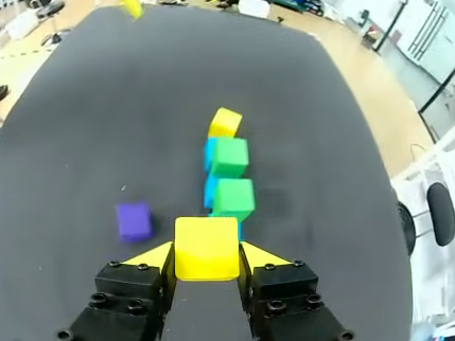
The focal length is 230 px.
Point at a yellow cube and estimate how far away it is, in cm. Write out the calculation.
Pixel: (208, 248)
Edges: (174, 249), (238, 249)
Apparent size = 238 - 174 = 64 px
Real size ≈ 2.8 cm
Depth = focal length · real size / apparent size = 230 · 2.8 / 64 = 10.1 cm
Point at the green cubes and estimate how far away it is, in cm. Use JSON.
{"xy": [232, 196], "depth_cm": 19.0}
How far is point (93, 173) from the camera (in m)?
0.24
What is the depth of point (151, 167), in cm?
25.4
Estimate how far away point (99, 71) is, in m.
0.32
